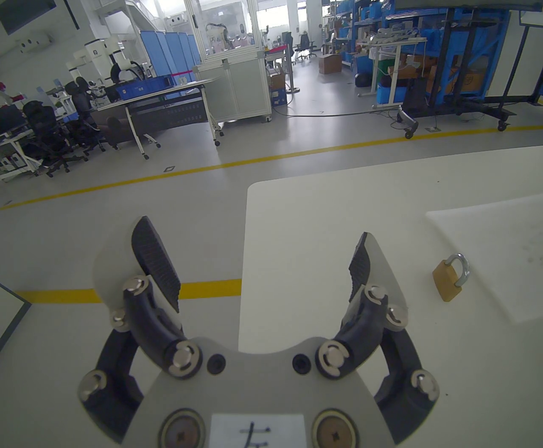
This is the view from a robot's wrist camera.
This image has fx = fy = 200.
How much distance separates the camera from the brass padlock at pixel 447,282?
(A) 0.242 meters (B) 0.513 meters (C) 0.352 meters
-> A
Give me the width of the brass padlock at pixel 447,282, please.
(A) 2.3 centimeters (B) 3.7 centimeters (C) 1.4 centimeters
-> B
